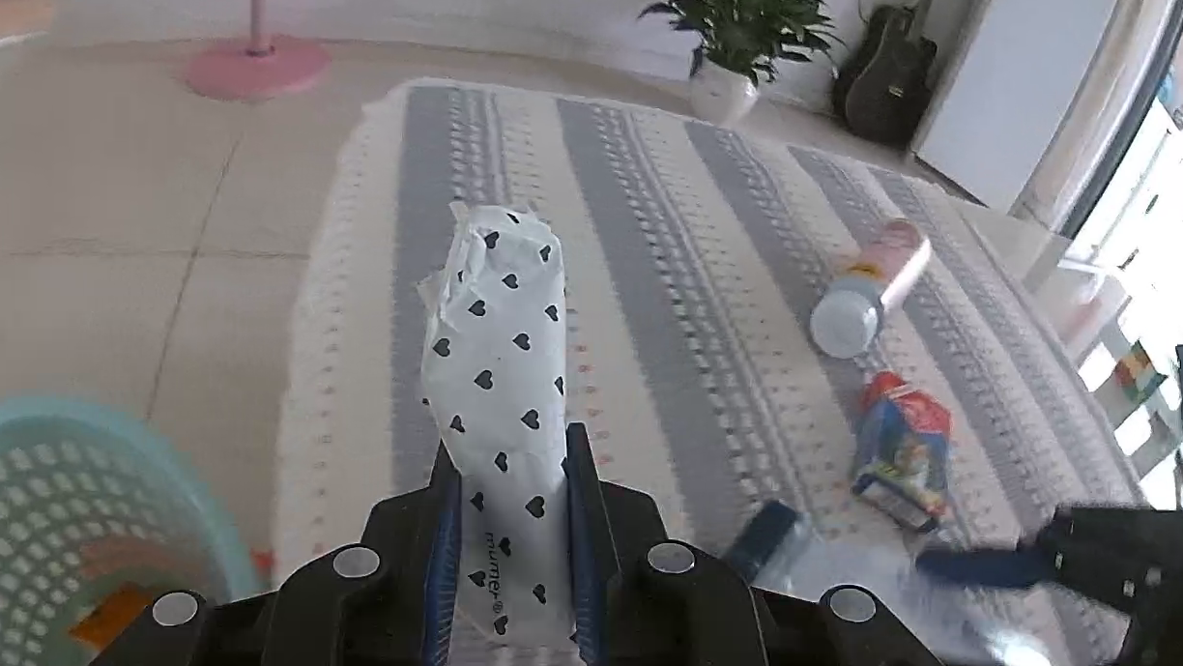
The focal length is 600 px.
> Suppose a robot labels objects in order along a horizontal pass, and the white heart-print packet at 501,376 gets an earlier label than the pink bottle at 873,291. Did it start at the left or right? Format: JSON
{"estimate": "left"}
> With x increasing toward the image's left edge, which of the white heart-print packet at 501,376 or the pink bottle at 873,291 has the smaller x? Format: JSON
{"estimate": "the pink bottle"}
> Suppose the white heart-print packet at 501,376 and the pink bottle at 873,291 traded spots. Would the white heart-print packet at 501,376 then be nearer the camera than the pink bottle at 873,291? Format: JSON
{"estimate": "no"}
